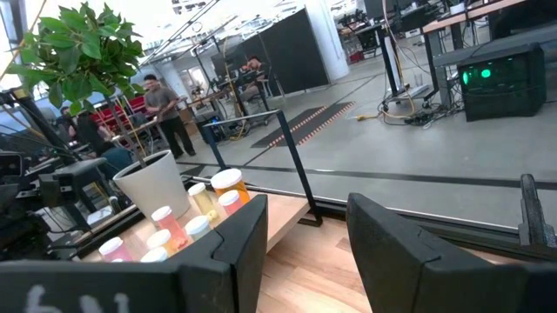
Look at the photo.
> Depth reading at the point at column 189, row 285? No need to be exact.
4 cm or so.
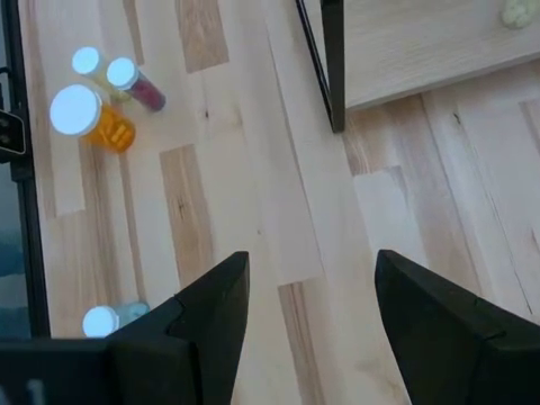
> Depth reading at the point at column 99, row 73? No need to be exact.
33 cm or so.
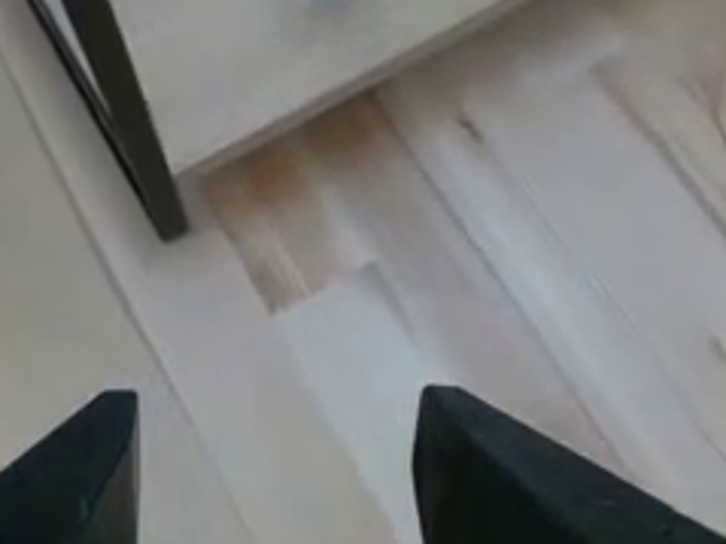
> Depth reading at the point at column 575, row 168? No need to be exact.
39 cm or so.
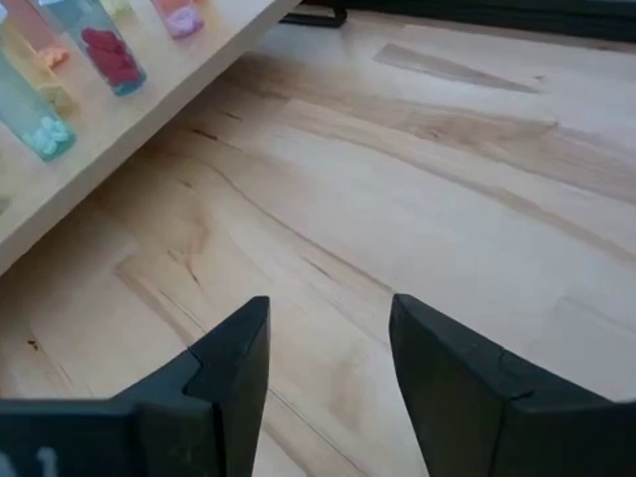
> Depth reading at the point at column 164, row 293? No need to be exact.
21 cm or so.
